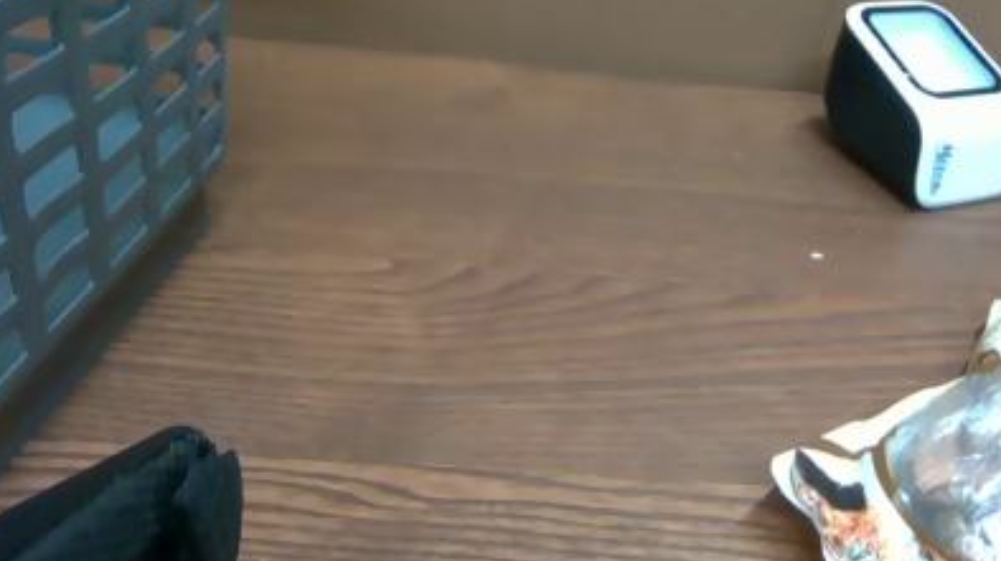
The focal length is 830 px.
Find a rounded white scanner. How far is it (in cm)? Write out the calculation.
Position in the image: (926, 105)
Edge pixels: (863, 164), (980, 48)
Apparent size = √((980 - 863)² + (164 - 48)²) = 165 px
Physical size ≈ 10.3 cm
Distance from the camera = focal length × physical size / apparent size = 830 × 10.3 / 165 = 51.8 cm
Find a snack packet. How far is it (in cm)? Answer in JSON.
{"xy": [926, 483], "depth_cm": 28.4}
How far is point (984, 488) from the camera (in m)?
0.28
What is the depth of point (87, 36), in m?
0.26
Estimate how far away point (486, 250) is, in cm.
41.4
